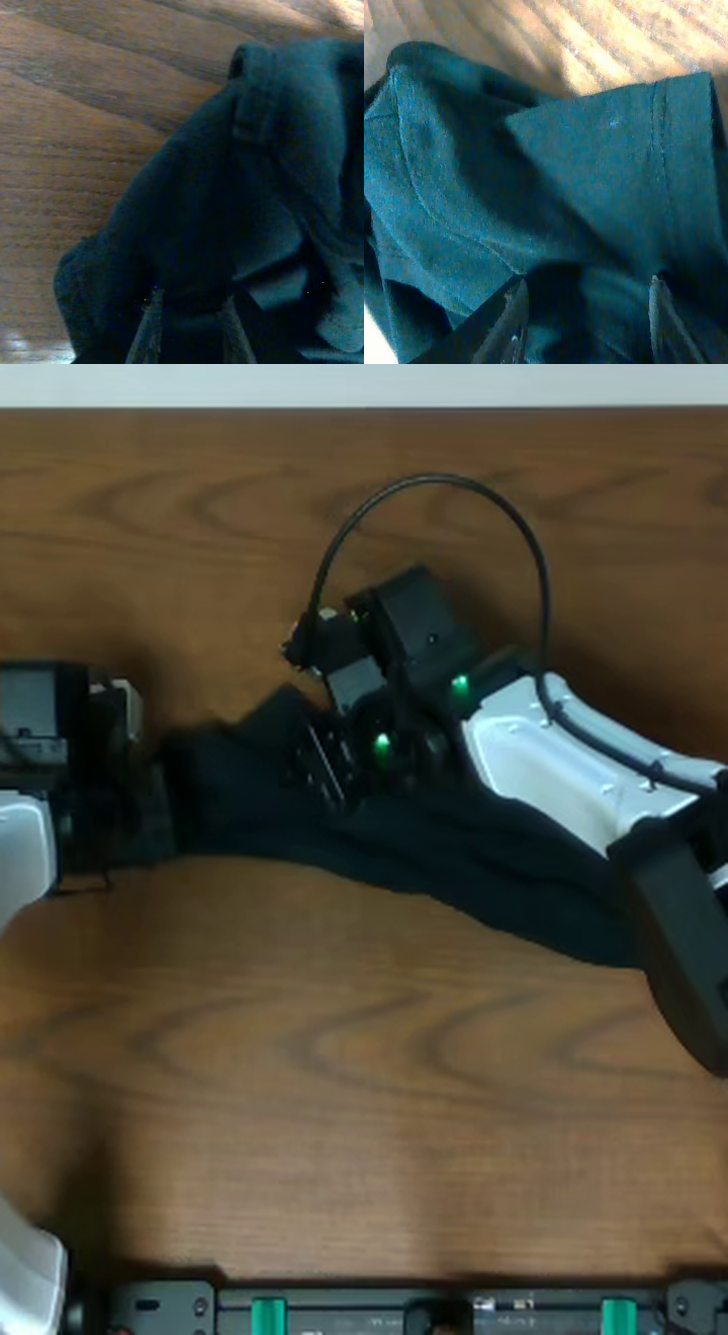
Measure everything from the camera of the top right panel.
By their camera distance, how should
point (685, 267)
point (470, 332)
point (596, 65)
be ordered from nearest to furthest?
point (470, 332)
point (685, 267)
point (596, 65)

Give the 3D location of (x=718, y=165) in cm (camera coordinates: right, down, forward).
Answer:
(4.6, -0.4, 8.2)

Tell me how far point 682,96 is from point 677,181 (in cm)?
2.4

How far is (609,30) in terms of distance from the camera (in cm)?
10.7

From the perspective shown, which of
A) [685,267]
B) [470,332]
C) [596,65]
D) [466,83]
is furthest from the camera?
[466,83]

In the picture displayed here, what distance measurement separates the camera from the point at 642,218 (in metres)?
0.091

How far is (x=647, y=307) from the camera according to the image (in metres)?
0.092

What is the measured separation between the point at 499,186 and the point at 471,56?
0.213ft

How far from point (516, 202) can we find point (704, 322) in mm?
64

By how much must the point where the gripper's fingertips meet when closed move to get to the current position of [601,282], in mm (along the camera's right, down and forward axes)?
(4, -4, 5)

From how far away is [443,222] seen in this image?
11.5 centimetres

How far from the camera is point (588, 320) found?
10.0 centimetres

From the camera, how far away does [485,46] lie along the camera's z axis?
0.138 m

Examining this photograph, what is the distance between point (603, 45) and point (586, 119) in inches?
1.08

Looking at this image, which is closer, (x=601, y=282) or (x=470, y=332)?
(x=470, y=332)

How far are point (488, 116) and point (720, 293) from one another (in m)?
0.093

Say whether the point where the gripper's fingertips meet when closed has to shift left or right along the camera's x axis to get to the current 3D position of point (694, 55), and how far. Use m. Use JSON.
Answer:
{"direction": "right", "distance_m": 0.031}

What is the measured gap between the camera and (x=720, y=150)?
0.083 metres

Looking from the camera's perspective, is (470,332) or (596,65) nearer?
(470,332)

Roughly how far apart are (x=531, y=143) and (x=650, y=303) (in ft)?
0.203

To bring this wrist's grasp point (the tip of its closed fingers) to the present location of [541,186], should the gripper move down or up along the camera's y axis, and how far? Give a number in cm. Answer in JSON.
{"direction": "up", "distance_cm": 3.3}

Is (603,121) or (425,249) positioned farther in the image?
(425,249)

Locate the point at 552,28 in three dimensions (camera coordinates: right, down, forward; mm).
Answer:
(3, -56, 120)

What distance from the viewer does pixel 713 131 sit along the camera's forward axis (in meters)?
0.084

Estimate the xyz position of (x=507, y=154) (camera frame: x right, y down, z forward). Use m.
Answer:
(-0.012, -0.009, 0.115)

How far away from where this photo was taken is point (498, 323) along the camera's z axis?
69mm

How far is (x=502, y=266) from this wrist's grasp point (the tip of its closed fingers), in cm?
3.3
